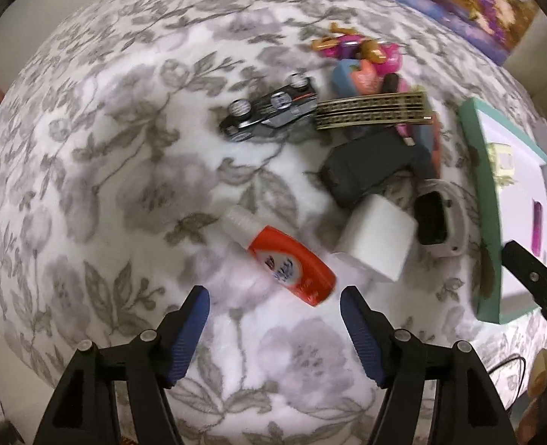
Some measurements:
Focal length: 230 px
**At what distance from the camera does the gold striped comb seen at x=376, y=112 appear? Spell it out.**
twelve centimetres

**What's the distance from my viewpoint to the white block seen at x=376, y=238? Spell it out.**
twelve centimetres

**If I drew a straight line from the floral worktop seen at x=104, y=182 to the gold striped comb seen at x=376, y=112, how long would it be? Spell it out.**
twenty centimetres

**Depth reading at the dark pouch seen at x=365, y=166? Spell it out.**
twelve centimetres

